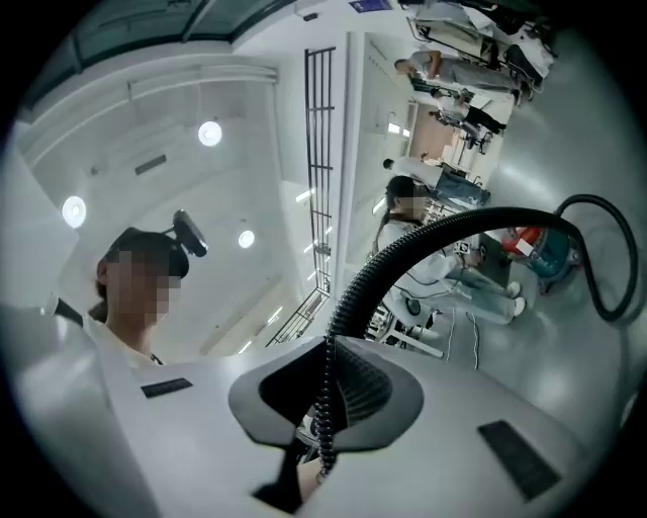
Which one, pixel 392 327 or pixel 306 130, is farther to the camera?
pixel 306 130

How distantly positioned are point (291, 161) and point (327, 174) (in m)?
1.232

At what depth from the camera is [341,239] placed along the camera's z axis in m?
4.211

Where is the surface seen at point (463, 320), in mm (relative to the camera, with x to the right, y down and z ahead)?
(1700, 716, 1449)

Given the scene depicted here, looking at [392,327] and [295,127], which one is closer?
[392,327]

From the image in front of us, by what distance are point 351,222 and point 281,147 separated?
290.4 cm

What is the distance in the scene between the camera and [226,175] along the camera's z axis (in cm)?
363.3

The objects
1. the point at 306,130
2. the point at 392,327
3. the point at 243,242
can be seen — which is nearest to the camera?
the point at 392,327

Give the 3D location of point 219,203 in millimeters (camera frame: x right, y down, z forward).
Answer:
(-3183, -1754, 3863)

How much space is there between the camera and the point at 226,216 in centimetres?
421.1

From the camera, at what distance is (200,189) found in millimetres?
3229

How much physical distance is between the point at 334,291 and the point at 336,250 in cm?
222.7

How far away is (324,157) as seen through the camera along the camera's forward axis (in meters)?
3.166

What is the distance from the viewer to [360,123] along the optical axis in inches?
85.88

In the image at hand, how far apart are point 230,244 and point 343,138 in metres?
4.574

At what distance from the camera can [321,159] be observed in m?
3.219

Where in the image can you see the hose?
[404, 253]

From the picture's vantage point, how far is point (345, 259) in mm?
4634
